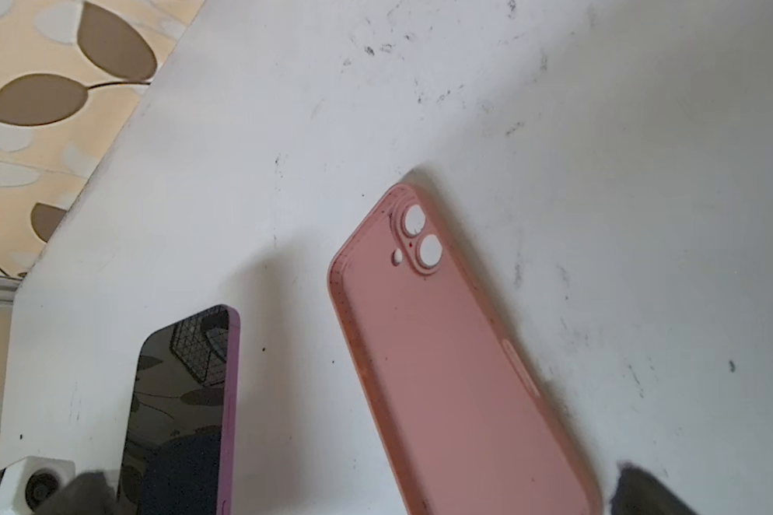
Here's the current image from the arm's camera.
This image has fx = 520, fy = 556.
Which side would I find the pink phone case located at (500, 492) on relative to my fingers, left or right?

Confirmed: right.

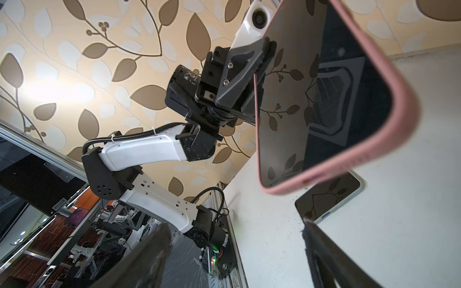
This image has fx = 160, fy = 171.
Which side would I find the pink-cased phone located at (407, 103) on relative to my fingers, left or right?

Confirmed: right.

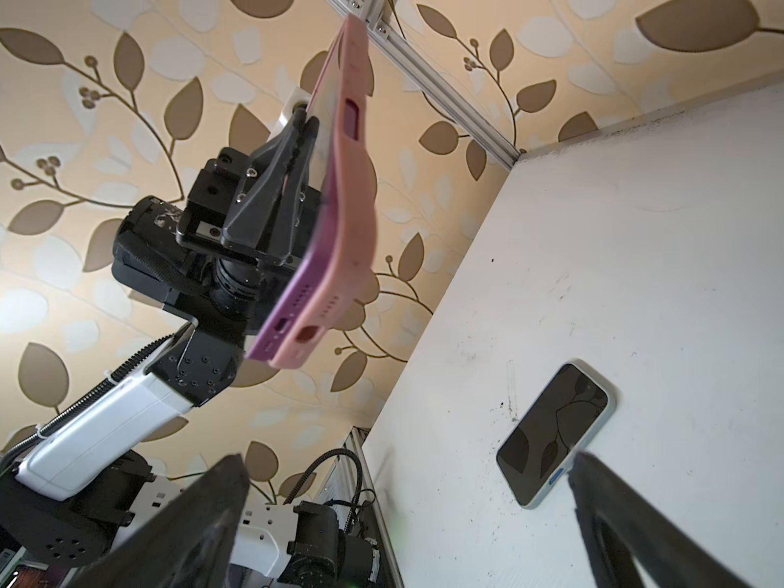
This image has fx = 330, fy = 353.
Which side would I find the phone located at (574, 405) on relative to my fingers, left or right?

Confirmed: right.

